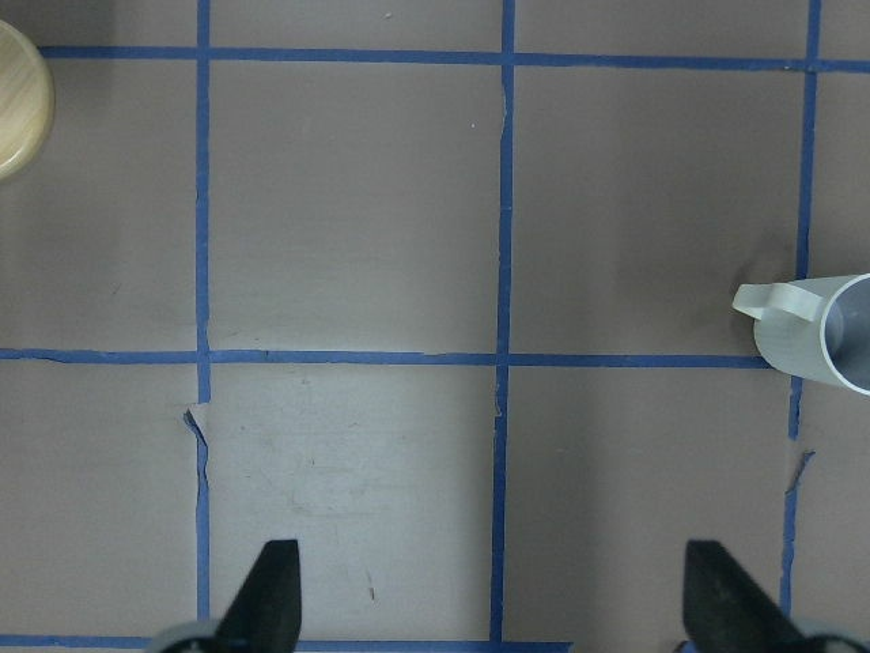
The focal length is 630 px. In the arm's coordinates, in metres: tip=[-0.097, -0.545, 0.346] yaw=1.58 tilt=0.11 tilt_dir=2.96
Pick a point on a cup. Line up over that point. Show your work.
Cup: pixel (810, 320)
Spot straight below the gripper: (449, 399)
Offset right in the image ≈ 0.241 m
Offset up in the image ≈ 0.059 m
Image right, in the arm's axes = (cos(yaw), sin(yaw)) = (cos(1.58), sin(1.58)) = (-0.009, 1.000)
Image up, in the arm's axes = (-sin(yaw), cos(yaw)) = (-1.000, -0.009)
Move = offset right × image right + offset up × image up = 0.241 × (-0.009, 1.000) + 0.059 × (-1.000, -0.009) = (-0.061, 0.240) m
New position = tip + move = (-0.097, -0.545) + (-0.061, 0.240) = (-0.158, -0.305) m
Length of the move = √((-0.061)² + 0.240²) = 0.248 m
Lined up before the move (within 0.02 m)? 0.248 ≥ 0.02, so no
